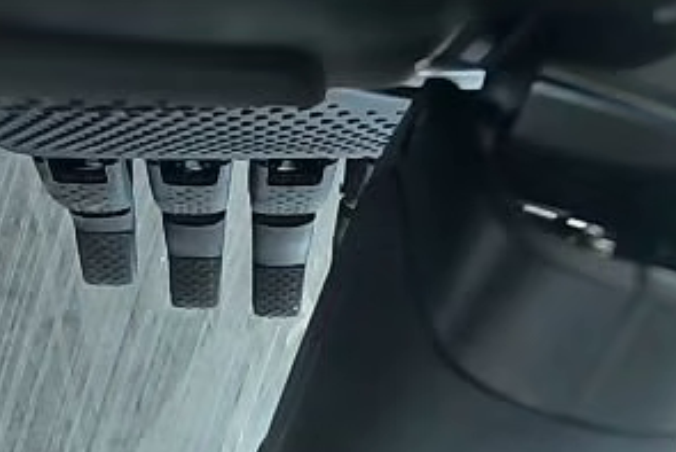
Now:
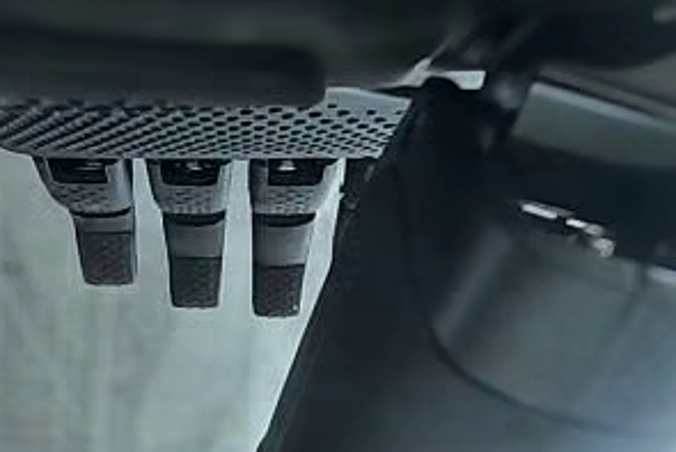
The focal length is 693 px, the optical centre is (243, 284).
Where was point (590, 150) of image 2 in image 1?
on the gripper
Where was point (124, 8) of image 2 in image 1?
on the gripper
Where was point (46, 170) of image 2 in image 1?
on the gripper
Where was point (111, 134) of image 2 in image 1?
on the gripper
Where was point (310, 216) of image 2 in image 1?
on the gripper
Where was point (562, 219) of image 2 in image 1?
on the gripper
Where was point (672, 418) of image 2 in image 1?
on the gripper
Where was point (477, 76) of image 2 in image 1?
on the gripper
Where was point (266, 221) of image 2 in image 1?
on the gripper
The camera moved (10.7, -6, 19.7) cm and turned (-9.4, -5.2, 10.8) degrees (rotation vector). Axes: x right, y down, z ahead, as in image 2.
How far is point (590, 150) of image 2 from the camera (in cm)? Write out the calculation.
Same point in image 1: it moves with the camera, so can't triangulate
Depth ≈ 5.4 cm
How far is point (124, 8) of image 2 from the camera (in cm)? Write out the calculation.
Same point in image 1: it moves with the camera, so can't triangulate
Depth ≈ 5.7 cm
